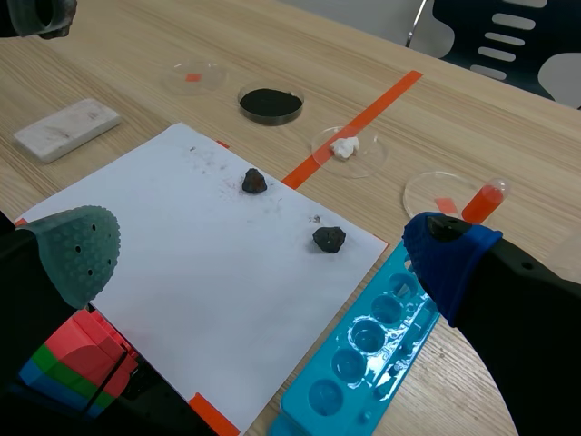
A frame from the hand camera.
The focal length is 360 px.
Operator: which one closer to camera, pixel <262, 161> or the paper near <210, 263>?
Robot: the paper near <210, 263>
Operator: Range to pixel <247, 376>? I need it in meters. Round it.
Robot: roughly 0.27 m
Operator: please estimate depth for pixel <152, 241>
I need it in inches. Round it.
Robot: roughly 13 in
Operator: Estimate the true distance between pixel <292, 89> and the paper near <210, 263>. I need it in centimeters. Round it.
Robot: roughly 30 cm
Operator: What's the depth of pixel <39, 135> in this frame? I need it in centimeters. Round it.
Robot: roughly 41 cm
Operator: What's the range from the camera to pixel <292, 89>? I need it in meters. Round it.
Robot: roughly 0.51 m
